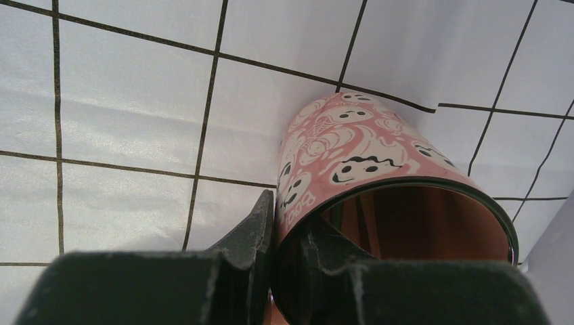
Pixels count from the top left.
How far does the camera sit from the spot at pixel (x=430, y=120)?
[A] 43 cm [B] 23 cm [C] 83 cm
[B]
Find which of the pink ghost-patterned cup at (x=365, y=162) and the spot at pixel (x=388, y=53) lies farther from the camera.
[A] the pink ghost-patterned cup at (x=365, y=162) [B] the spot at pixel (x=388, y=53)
[B]
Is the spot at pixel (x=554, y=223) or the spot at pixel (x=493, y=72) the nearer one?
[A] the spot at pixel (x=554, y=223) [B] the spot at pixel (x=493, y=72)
[B]
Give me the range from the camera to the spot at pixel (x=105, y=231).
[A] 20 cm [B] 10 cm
[A]
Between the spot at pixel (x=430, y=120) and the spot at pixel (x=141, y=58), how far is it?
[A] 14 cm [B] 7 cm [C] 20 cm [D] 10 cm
[C]
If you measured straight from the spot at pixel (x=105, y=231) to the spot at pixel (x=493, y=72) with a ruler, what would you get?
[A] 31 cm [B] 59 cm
[A]
